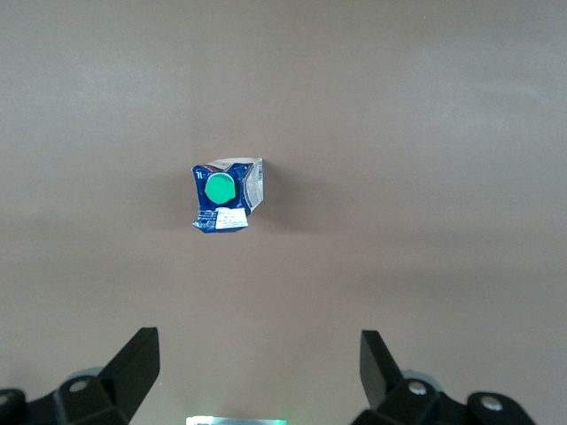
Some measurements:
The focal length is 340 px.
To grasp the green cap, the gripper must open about 3.4 cm.
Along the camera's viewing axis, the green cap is 37.3 cm out.
